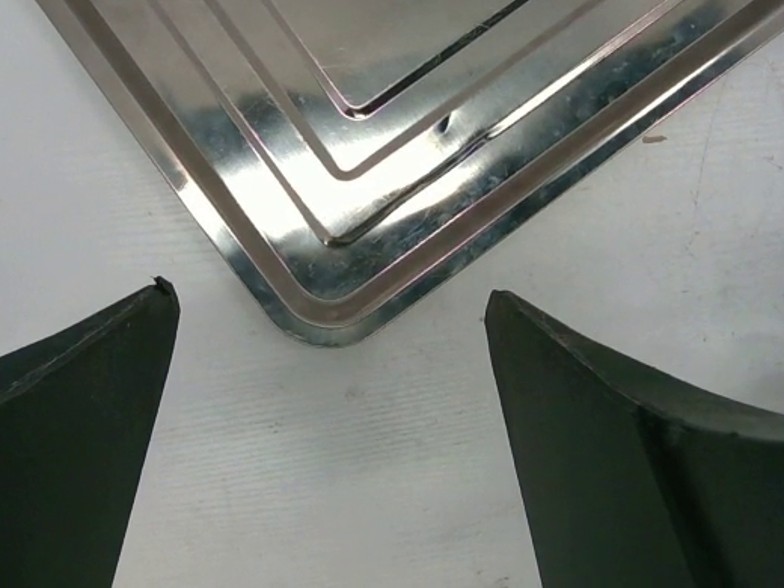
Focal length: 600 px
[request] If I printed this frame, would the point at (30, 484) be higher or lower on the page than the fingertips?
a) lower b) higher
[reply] a
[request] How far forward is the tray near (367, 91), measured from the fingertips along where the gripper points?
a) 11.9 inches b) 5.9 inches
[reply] b
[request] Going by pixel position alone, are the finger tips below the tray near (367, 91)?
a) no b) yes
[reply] b
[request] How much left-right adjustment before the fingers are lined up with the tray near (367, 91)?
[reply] right 0.5 inches
